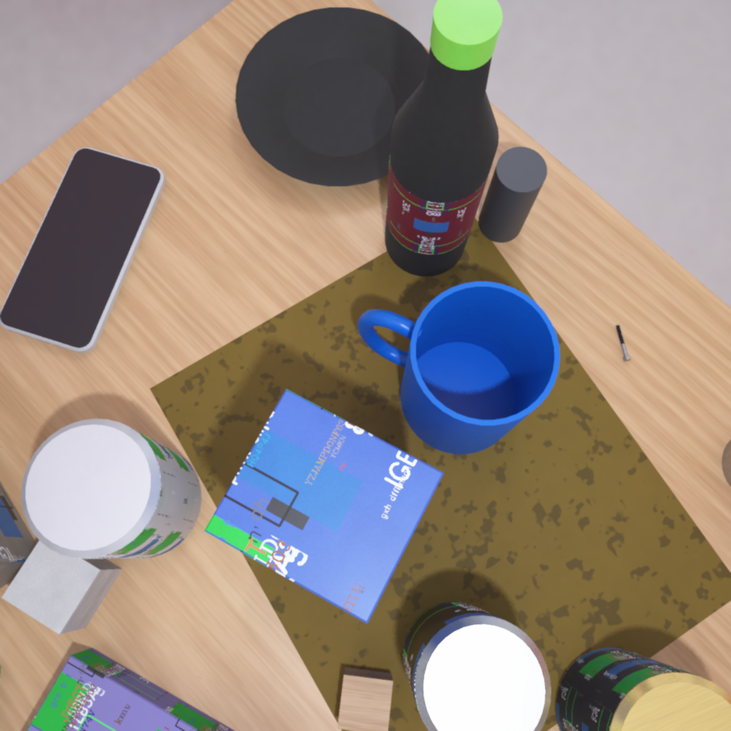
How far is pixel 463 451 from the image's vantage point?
1.597ft

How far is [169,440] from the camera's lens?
1.650 feet

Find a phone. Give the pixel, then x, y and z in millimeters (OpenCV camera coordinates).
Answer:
(82,250), at (-205, -83, 530)

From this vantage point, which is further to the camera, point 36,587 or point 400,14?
point 400,14

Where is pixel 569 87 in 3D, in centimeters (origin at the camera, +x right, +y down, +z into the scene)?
(40.3, -54.8, 143.9)

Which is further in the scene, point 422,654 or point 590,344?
point 590,344

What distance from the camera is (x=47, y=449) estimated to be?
1.282ft

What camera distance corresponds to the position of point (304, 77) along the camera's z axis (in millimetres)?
571

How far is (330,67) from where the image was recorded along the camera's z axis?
57.3 centimetres

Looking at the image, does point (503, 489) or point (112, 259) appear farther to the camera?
point (112, 259)

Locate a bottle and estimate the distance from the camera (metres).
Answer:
[444, 142], 0.377 metres

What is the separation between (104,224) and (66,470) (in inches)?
8.60

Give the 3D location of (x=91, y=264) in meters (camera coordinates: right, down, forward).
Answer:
(-0.197, -0.072, 0.527)

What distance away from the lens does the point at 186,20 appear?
147.8cm

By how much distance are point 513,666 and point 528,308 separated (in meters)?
0.189

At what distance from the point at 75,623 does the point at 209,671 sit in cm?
8.8

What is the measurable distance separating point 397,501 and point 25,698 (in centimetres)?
31.9

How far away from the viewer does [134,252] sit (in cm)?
53.5

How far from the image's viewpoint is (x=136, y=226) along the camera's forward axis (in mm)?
534
